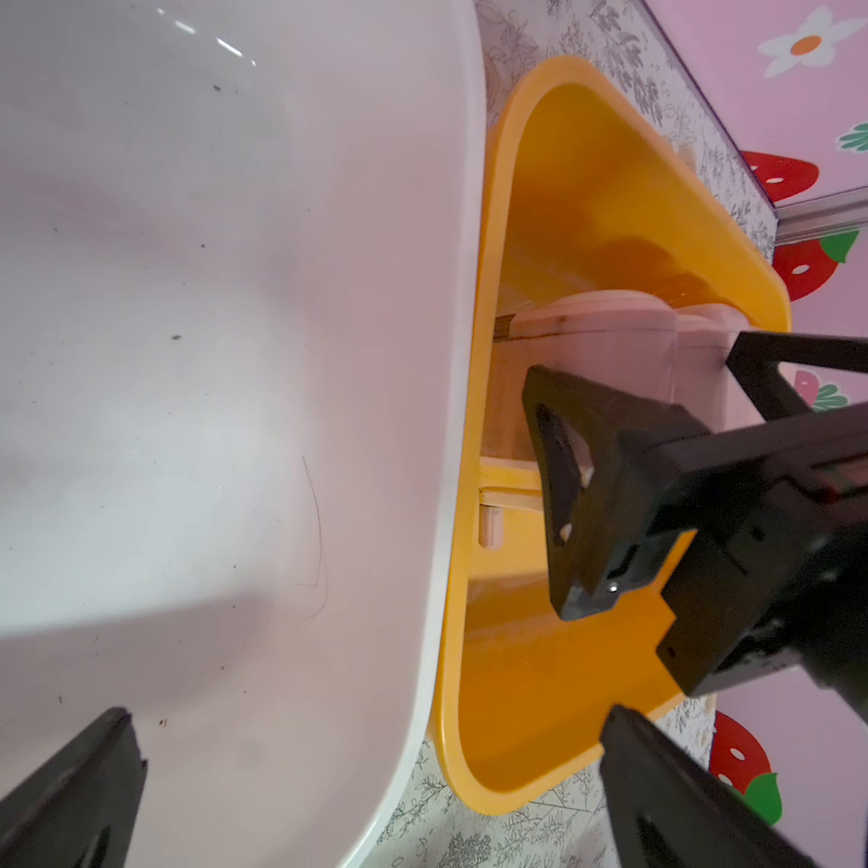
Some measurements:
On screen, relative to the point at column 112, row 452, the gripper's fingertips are lower.
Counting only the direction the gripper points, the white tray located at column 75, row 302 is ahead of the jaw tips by 79 millimeters.
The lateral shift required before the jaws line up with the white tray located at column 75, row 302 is 86 millimeters to the left.
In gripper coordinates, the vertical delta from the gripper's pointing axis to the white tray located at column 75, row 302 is 61 millimeters up.
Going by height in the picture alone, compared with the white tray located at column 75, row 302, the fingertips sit lower.
